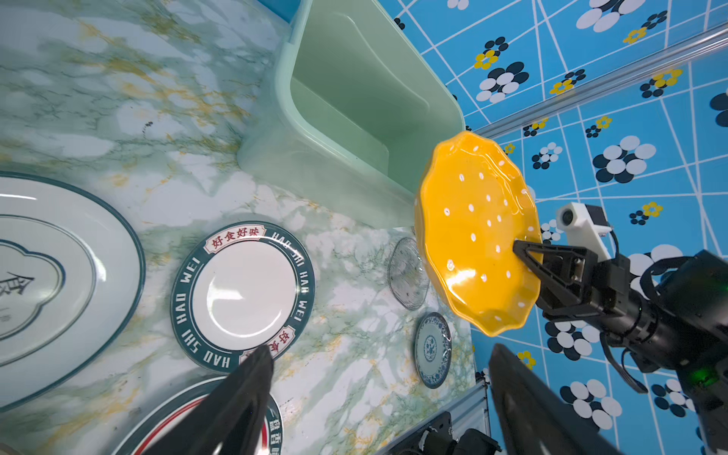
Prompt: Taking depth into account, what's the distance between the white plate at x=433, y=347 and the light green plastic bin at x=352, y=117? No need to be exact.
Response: 55 cm

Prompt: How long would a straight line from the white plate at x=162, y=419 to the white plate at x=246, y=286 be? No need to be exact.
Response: 15 cm

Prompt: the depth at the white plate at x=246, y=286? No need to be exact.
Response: 36 cm

